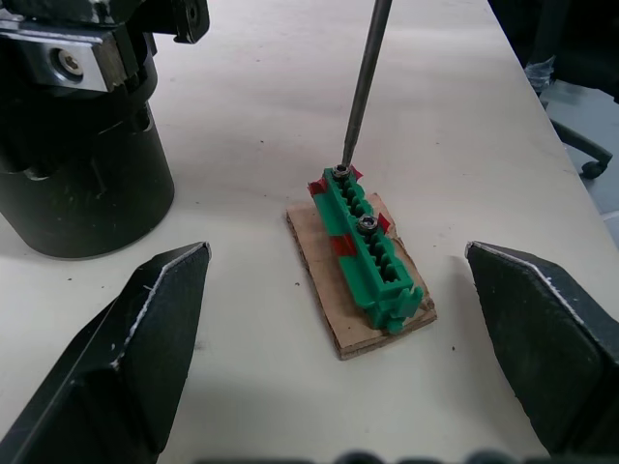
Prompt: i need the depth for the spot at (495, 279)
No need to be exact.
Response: About 3 inches.

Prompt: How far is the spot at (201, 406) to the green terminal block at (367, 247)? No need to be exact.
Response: About 2 inches.

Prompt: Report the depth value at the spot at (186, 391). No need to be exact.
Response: About 3 inches.

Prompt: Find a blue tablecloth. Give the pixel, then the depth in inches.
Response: I don't see any blue tablecloth in this image.

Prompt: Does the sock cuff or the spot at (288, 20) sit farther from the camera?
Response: This photo doesn't show any sock cuff.

